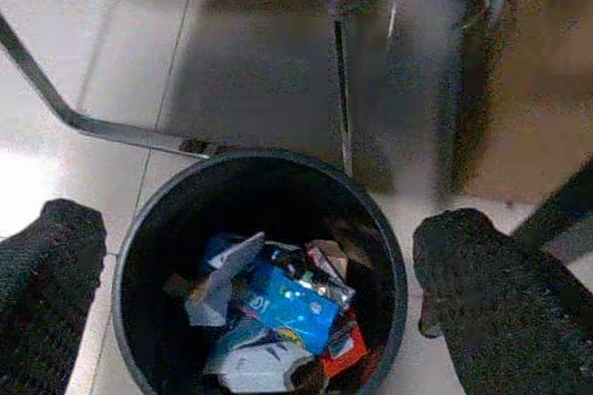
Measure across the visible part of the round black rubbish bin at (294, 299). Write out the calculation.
Actual size ≈ 26.2 cm
Edge pixels: (114, 299), (406, 299)
Size in pixels = 406 − 114 = 292 px
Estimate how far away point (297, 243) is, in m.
0.626
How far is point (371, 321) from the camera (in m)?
0.496
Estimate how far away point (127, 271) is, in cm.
46.8
